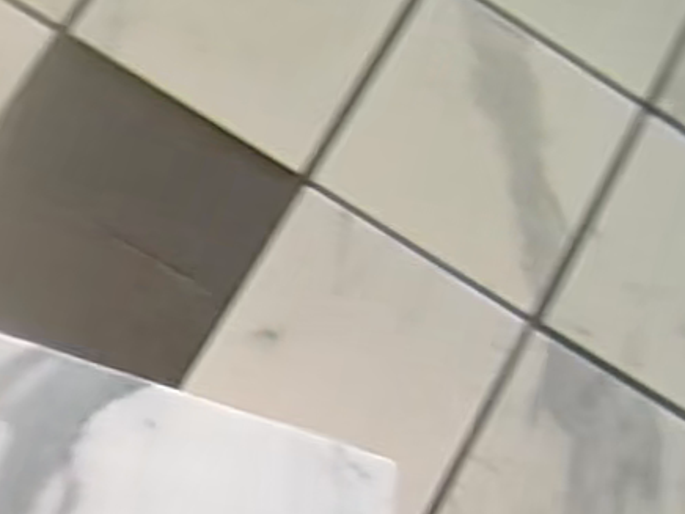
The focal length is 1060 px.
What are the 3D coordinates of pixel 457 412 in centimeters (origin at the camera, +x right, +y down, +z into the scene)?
(14.0, 18.8, 129.0)

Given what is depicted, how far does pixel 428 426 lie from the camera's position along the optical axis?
129.1 cm

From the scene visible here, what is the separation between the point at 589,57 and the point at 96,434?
962 mm

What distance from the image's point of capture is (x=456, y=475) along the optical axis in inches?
50.99

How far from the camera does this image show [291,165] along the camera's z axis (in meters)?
1.28

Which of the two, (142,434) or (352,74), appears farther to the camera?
(352,74)

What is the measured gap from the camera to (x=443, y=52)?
1.29 m

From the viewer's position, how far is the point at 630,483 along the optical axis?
4.341 feet

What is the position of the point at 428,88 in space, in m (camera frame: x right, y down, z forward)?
(0.106, -0.208, 1.298)

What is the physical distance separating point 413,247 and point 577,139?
0.813 ft

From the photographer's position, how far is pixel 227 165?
4.197 feet

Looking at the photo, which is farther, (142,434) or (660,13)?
(660,13)

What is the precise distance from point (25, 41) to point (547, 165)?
2.095 ft

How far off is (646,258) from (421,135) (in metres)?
0.33

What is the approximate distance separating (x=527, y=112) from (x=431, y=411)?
15.21 inches

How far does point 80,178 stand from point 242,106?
20.8 centimetres

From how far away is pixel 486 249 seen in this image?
51.83 inches

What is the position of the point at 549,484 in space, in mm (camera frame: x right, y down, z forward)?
(253, 278, 1302)

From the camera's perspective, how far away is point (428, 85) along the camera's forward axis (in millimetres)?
1297

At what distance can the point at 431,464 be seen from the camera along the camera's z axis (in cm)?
129.2
